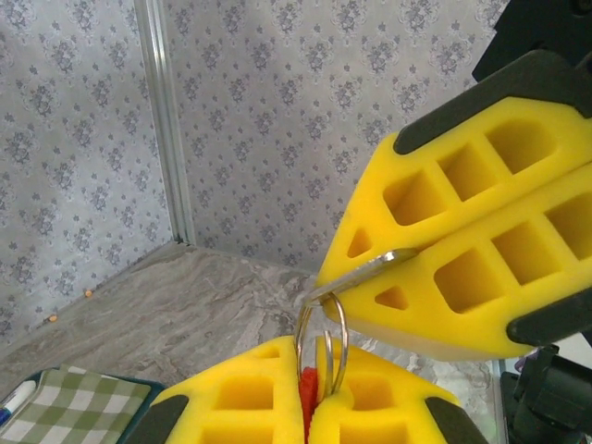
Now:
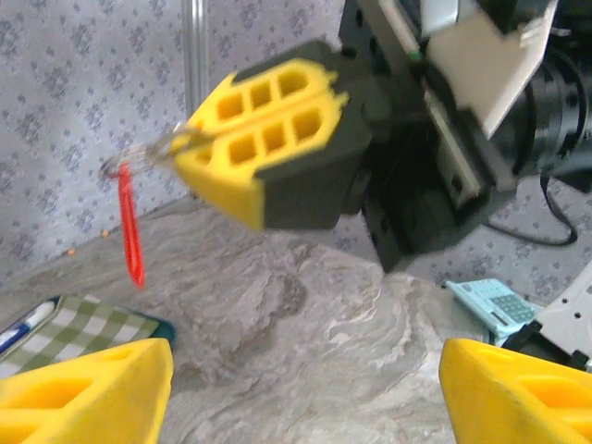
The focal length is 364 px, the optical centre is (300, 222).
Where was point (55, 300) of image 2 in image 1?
[35, 377]
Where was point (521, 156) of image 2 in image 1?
moved
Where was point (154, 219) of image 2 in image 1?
[138, 271]
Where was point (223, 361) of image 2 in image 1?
hidden
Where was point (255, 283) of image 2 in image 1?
[249, 326]
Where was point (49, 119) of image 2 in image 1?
[15, 186]
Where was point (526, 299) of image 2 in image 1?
hidden
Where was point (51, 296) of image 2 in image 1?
[33, 372]
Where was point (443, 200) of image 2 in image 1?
moved
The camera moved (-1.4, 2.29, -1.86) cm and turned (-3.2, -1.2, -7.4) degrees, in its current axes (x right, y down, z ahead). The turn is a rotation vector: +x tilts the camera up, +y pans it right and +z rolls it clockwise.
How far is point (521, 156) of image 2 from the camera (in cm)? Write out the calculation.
Match in image 1: it moved, so can't triangulate
Depth: about 14.0 cm
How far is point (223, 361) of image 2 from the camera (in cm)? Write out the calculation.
Match in image 1: hidden, so can't triangulate
Depth: about 50.1 cm
